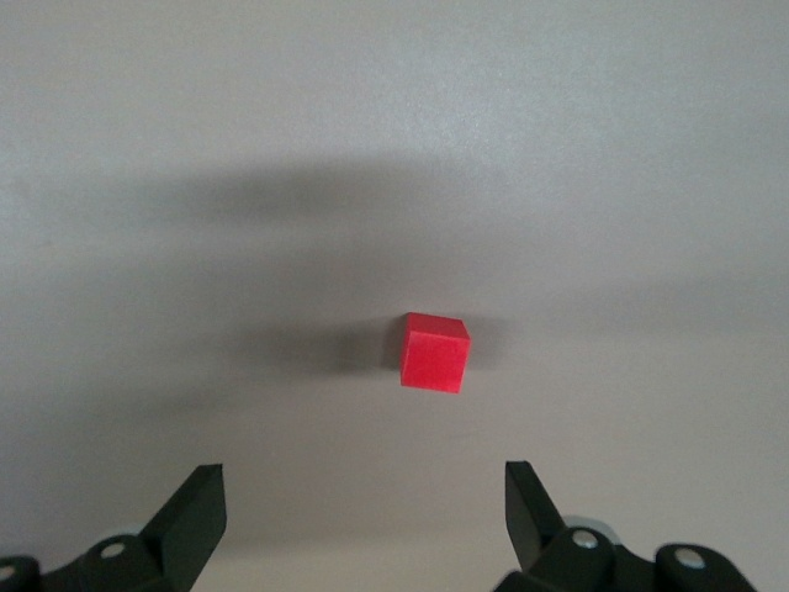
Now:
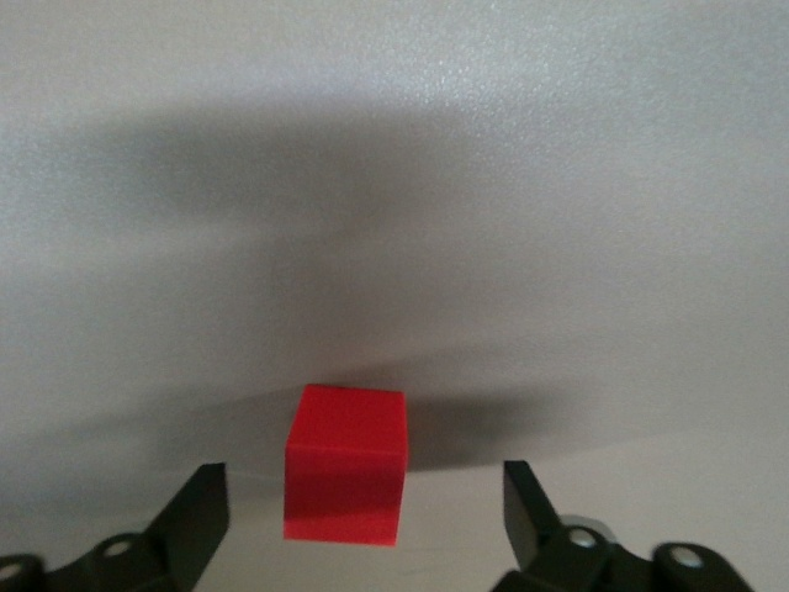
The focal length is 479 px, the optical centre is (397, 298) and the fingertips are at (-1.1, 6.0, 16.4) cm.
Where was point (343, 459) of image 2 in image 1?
[438, 340]
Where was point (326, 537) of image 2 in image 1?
[423, 383]
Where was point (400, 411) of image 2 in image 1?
[462, 327]
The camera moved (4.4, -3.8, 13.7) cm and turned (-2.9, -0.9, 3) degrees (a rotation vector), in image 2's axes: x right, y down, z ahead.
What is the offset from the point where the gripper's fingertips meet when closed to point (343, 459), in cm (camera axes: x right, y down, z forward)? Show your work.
Same point in image 1: (438, 340)
Lens distortion: small
Without the rotation = (438, 340) rotated by (2.9, 0.9, -3) degrees = (447, 313)
Parallax in y = 313 - 459 = -146 px
Pixels from centre = 313 - 298 = 15 px
Depth = (focal length × move down - pixels from centre × move ahead) / parallax = (479 × (-3.8) - 15 × 13.7) / (-146) = (-1820.2 - 205.5) / (-146) = -2025.7 / (-146) = 13.9 cm
Right of the camera = (x - centre x) × depth / focal length = (343 - 397) × 13.9 / 479 = -1.6 cm
Down from the camera = (y - centre y) × depth / focal length = (459 - 298) × 13.9 / 479 = 4.7 cm
From the fingertips = (right, down, depth) - fingertips = (-1.6, 4.7, 13.9) - (-1.1, 6.0, 16.4) = (-0.5, -1.3, -2.5) cm
Would the fingertips close on that exact spot? maybe
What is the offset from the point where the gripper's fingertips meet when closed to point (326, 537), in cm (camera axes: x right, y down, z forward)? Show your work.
Same point in image 1: (423, 383)
Lens distortion: small
Without the rotation = (423, 383) rotated by (2.9, 0.9, -3) degrees = (434, 357)
Parallax in y = 357 - 537 = -180 px
Pixels from centre = 357 - 298 = 59 px
Depth = (focal length × move down - pixels from centre × move ahead) / parallax = (479 × (-3.8) - 59 × 13.7) / (-180) = (-1820.2 - 808.3) / (-180) = -2628.5 / (-180) = 14.6 cm
Right of the camera = (x - centre x) × depth / focal length = (326 - 397) × 14.6 / 479 = -2.2 cm
Down from the camera = (y - centre y) × depth / focal length = (537 - 298) × 14.6 / 479 = 7.3 cm
From the fingertips = (right, down, depth) - fingertips = (-2.2, 7.3, 14.6) - (-1.1, 6.0, 16.4) = (-1.1, 1.3, -1.8) cm
Would the fingertips close on that exact spot? maybe
